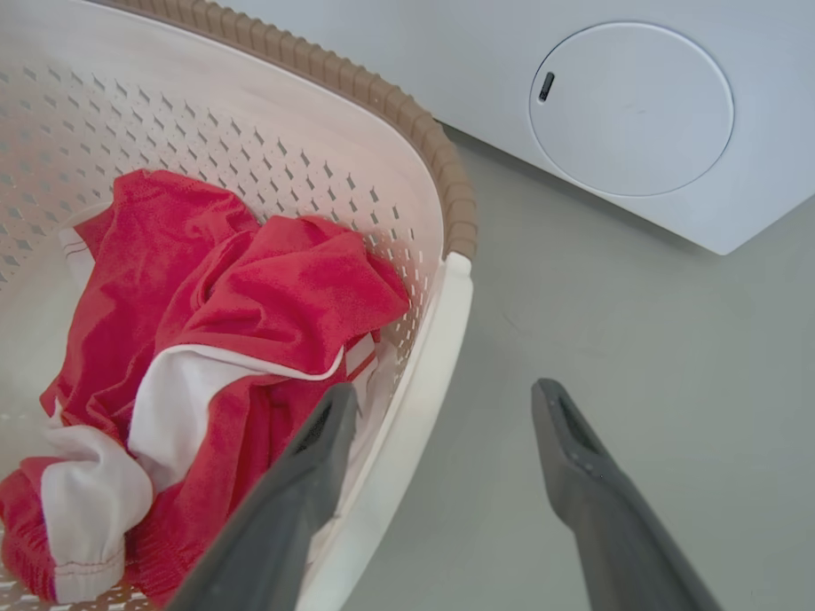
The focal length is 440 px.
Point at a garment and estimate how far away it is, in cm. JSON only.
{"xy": [233, 311], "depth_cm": 18.5}
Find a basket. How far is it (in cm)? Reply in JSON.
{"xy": [40, 96], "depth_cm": 21.1}
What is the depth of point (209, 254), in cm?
22.4
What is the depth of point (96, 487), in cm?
16.3
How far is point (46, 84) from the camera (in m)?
0.206
